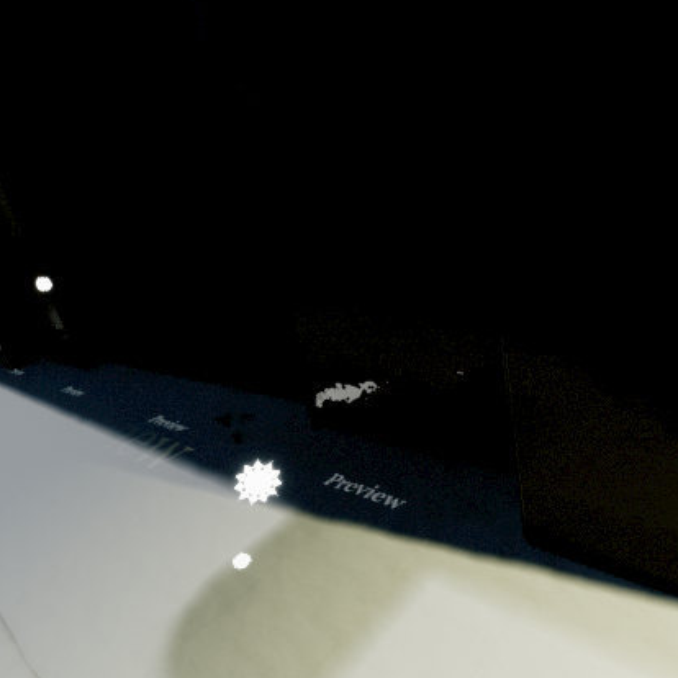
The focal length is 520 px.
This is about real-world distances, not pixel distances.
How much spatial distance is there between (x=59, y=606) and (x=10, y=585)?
0.55 m

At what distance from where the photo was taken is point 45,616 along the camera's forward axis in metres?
2.86

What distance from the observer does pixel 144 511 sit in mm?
3665

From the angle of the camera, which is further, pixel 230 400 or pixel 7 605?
pixel 230 400

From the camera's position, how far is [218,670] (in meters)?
2.26

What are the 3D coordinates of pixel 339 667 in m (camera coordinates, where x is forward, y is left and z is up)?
(2.13, 0.00, -1.42)

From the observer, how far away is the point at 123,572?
10.1ft

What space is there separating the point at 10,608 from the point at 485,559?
9.11ft

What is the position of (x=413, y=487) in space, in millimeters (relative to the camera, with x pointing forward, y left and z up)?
(3236, -468, -952)

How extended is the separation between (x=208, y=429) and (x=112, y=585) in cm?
187

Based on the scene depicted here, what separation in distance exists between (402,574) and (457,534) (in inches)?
15.4

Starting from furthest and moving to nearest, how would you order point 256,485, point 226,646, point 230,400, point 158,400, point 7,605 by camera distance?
point 158,400 > point 230,400 > point 7,605 > point 226,646 > point 256,485

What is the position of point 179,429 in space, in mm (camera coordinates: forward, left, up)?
(4886, 1510, -885)

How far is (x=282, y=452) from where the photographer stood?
13.2 feet

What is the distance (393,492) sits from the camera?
323 centimetres

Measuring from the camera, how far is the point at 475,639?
2.12 metres

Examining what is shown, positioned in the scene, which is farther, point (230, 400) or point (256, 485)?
point (230, 400)

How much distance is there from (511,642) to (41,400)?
664 centimetres

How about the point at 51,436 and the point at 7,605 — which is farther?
the point at 51,436

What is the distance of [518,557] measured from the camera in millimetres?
2492

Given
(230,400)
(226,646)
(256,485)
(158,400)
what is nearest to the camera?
(256,485)

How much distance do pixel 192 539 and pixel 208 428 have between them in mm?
1634

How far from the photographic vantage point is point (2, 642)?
269 centimetres
